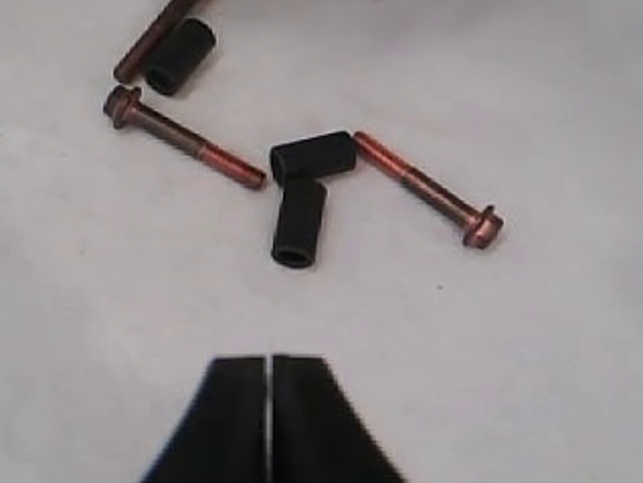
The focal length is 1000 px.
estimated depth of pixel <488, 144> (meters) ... 0.446
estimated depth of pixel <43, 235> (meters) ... 0.387
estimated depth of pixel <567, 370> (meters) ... 0.405
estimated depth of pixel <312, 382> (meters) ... 0.109
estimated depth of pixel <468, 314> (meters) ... 0.407
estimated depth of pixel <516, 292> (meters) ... 0.416
